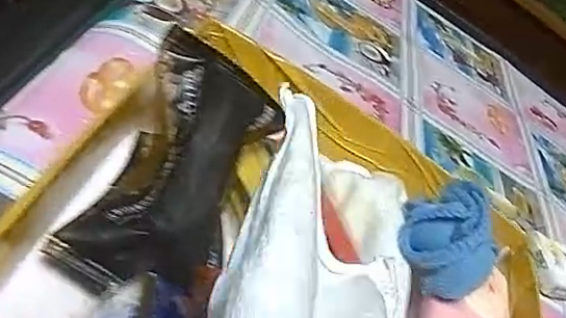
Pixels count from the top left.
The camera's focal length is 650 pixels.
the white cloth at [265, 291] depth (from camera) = 5.1 inches
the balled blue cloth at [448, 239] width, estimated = 1.8 inches
